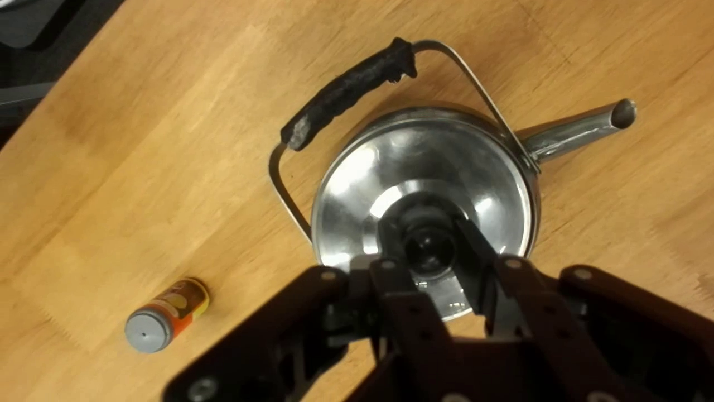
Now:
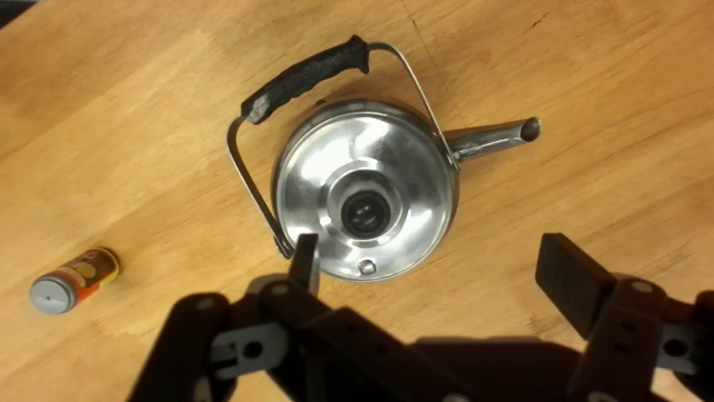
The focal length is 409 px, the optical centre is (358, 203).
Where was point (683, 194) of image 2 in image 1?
out of view
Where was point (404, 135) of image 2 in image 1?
moved
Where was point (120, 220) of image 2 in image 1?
[202, 244]
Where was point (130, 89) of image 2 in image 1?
[192, 103]
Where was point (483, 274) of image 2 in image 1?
[620, 233]
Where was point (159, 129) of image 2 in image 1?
[227, 139]
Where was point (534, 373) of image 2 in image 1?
on the gripper
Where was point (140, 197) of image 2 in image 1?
[219, 216]
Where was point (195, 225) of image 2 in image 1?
[279, 235]
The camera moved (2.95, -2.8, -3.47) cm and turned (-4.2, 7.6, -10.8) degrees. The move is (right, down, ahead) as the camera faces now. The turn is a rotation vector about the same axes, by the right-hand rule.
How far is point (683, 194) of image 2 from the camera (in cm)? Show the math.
In image 1: out of view, so can't triangulate
Depth by eye ≈ 29.8 cm
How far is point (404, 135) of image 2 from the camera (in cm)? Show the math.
In image 1: it moved, so can't triangulate
Depth by eye ≈ 20.2 cm
